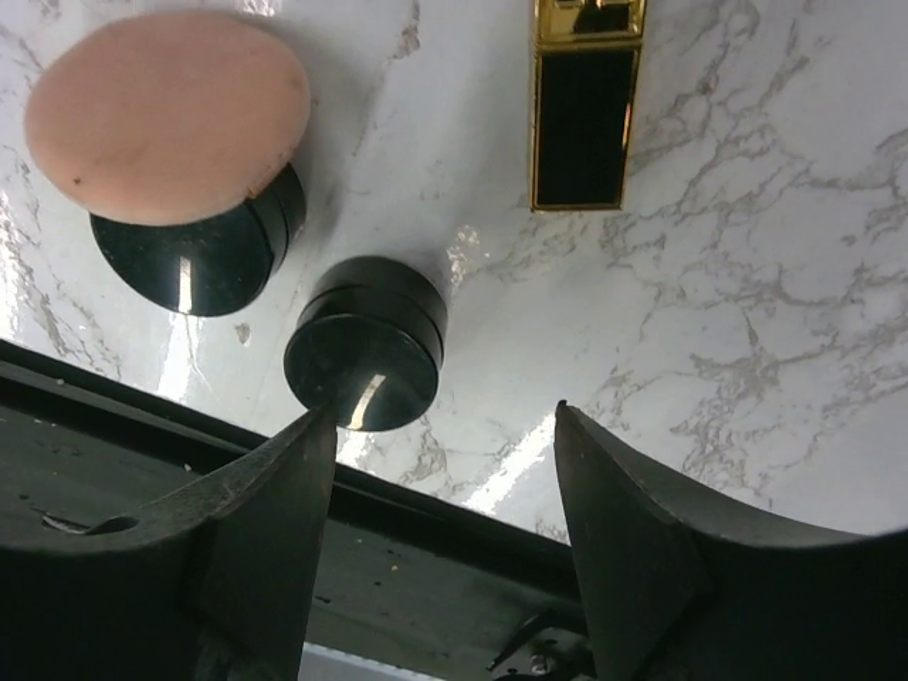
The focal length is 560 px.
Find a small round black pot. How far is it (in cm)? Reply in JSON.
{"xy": [366, 346], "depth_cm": 15.3}
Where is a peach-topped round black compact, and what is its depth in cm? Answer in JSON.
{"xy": [170, 142], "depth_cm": 11.5}
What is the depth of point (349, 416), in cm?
16.8
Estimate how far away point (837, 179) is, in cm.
14.9
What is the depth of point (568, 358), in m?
0.190
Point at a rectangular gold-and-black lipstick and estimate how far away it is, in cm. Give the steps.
Location: (586, 122)
Endpoints: (533, 104), (632, 106)
Apparent span = sqrt((632 - 533)^2 + (106 - 104)^2) = 99 px
True span: about 2.2 cm
Depth = focal length * true span / apparent span = 560 * 2.2 / 99 = 12.4 cm
